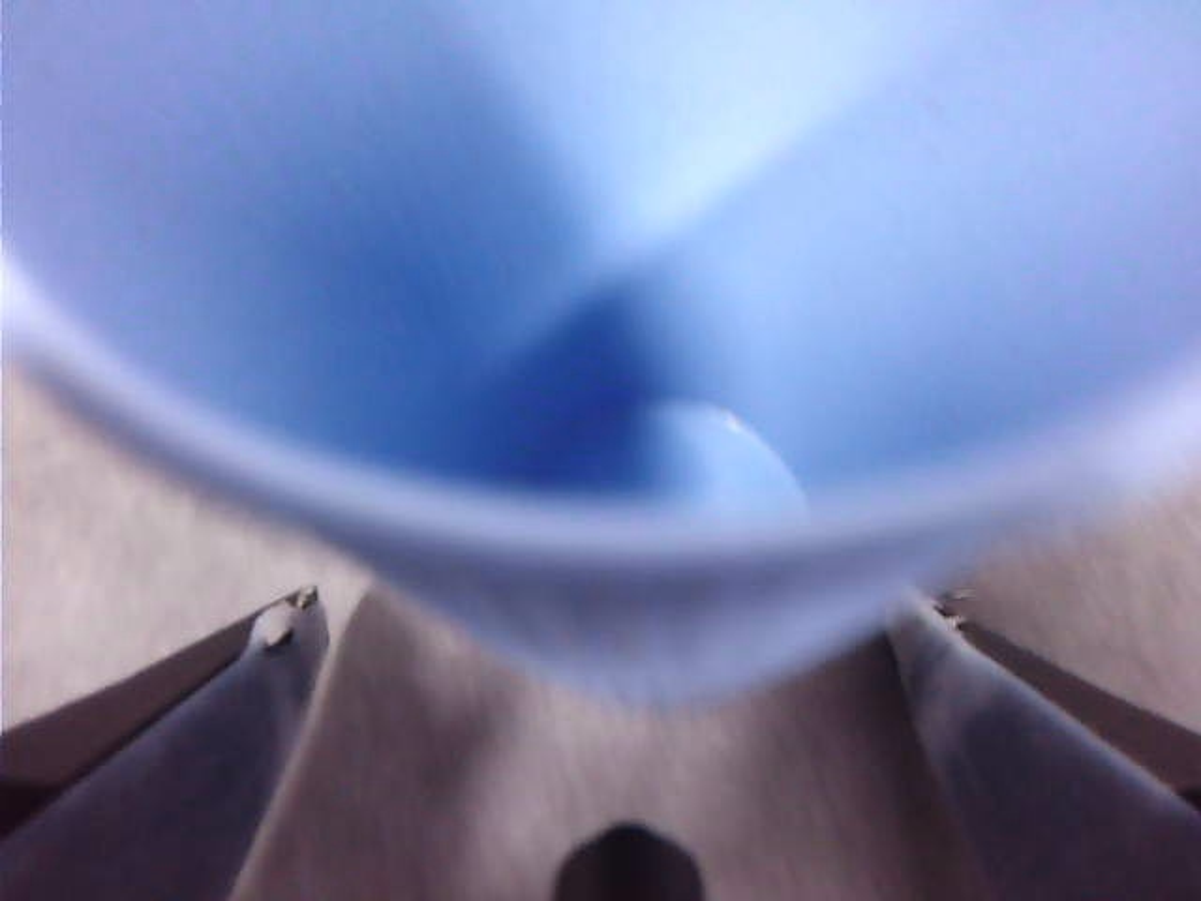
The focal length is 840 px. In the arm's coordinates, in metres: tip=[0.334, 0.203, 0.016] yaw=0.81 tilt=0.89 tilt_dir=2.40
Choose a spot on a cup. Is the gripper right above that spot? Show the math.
Cup: pixel (601, 280)
Going straight down, the gripper lands at: (614, 611)
Offset right in the picture ≈ -0.002 m
Offset up in the picture ≈ 0.038 m
Picture right, in the arm's axes = (cos(yaw), sin(yaw)) = (cos(0.81), sin(0.81)) = (0.689, 0.724)
Picture up, in the arm's axes = (-sin(yaw), cos(yaw)) = (-0.724, 0.689)
Move = offset right · picture right + offset up · picture up = -0.002 · (0.689, 0.724) + 0.038 · (-0.724, 0.689) = (-0.029, 0.025) m
Target = tip + move = (0.334, 0.203) + (-0.029, 0.025) = (0.305, 0.228) m
Length of the move = √((-0.029)² + 0.025²) = 0.038 m
Lined up (within 0.02 m)? 0.038 ≥ 0.02, so no
